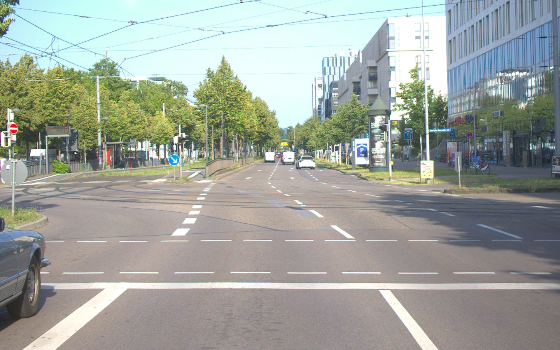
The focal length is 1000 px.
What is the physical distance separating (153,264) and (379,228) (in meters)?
7.06

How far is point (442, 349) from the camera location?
26.2 feet

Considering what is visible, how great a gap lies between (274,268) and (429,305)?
11.4ft

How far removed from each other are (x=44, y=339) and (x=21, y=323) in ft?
2.46

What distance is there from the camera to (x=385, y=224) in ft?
67.8

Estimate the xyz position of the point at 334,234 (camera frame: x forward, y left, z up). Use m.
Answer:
(18.47, -1.04, -1.15)

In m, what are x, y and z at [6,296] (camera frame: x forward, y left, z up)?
(8.10, 2.20, -1.01)

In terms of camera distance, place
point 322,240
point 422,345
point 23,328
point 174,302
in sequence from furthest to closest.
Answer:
point 322,240
point 174,302
point 23,328
point 422,345

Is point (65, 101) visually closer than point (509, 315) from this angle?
No

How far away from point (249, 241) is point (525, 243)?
4.66m

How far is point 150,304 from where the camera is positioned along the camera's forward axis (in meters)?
10.2

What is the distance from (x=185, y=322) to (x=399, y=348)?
2.12m

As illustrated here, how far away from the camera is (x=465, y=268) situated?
13.6 m

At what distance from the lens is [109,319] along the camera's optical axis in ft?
30.5

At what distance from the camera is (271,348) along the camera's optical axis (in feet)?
25.9

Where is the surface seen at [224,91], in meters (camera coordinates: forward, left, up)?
(73.58, 3.94, 5.86)

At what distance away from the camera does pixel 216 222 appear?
21.6 m

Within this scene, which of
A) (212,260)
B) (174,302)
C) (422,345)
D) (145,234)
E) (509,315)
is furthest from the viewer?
(145,234)

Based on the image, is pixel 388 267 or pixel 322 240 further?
pixel 322 240

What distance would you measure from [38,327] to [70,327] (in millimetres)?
295

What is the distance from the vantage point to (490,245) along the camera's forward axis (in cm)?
1654

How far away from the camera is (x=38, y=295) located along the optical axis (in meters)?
9.20

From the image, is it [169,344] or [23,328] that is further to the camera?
[23,328]
